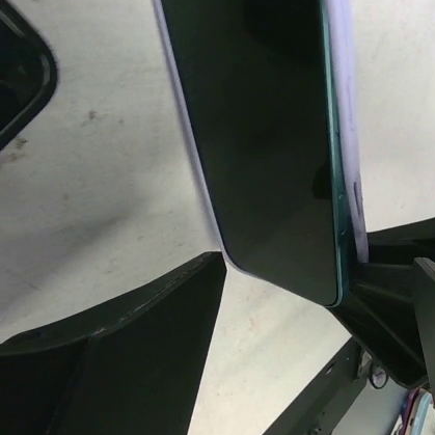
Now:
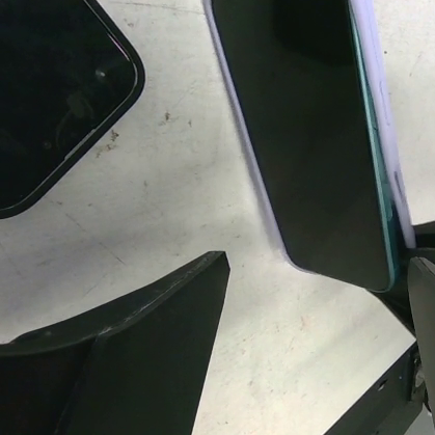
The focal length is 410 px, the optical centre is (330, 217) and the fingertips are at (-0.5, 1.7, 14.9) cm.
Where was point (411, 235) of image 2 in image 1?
[365, 248]
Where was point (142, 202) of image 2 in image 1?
[62, 219]
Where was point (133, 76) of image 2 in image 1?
[41, 70]
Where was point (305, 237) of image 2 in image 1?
[250, 243]
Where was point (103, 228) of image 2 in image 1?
[10, 253]
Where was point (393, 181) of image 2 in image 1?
[352, 192]
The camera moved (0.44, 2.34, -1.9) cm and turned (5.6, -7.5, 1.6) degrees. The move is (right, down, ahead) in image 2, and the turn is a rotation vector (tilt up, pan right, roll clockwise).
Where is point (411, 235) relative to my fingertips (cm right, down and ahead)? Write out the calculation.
Same point in image 1: (365, 248)
Lens distortion: small
With the camera's turn undone = (365, 248) rotated by (-5.6, 7.5, -1.6) degrees = (422, 288)
Shift in y = 288 − 235 = 53 px
Pixels from centre = 288 − 217 = 71 px
Depth = (focal length × move down − pixels from centre × move ahead) / shift = (410 × 2.34 − 71 × (-1.9)) / 53 = (959.4 − (-134.9)) / 53 = 1094.3 / 53 = 20.6 cm
Right of the camera = (x − centre x) × depth / focal length = (411 − 330) × 20.6 / 410 = 4.1 cm
Down from the camera = (y − centre y) × depth / focal length = (235 − 217) × 20.6 / 410 = 0.9 cm
Offset = (right, down, depth) − fingertips = (4.1, 0.9, 20.6) − (-0.5, 1.7, 14.9) = (4.6, -0.8, 5.7) cm
If I closed now, would that point be between the fingertips? no
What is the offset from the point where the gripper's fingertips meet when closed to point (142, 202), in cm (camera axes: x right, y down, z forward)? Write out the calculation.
Same point in image 1: (62, 219)
Lens distortion: small
With the camera's turn undone = (62, 219) rotated by (-5.6, 7.5, -1.6) degrees = (132, 264)
Shift in y = 264 − 202 = 62 px
Pixels from centre = 264 − 217 = 47 px
Depth = (focal length × move down − pixels from centre × move ahead) / shift = (410 × 2.34 − 47 × (-1.9)) / 62 = (959.4 − (-89.3)) / 62 = 1048.7 / 62 = 16.9 cm
Right of the camera = (x − centre x) × depth / focal length = (142 − 330) × 16.9 / 410 = -7.7 cm
Down from the camera = (y − centre y) × depth / focal length = (202 − 217) × 16.9 / 410 = -0.6 cm
Offset = (right, down, depth) − fingertips = (-7.7, -0.6, 16.9) − (-0.5, 1.7, 14.9) = (-7.2, -2.3, 2.0) cm
If I closed now, would that point be between the fingertips? no
